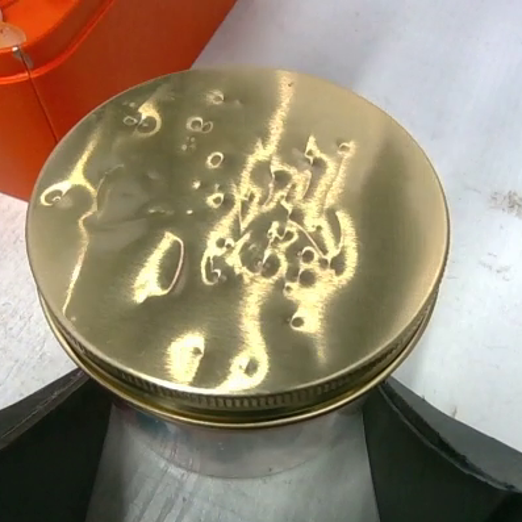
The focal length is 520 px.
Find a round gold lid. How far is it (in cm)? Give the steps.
Pixel: (238, 224)
Opposite edges: (28, 245), (447, 245)
Apparent size = 447 - 28 = 419 px
Real size ≈ 7.7 cm
Depth = focal length * real size / apparent size = 520 * 7.7 / 419 = 9.6 cm
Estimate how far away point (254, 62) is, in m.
0.215
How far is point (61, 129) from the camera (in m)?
0.153
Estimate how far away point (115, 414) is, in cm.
14.8
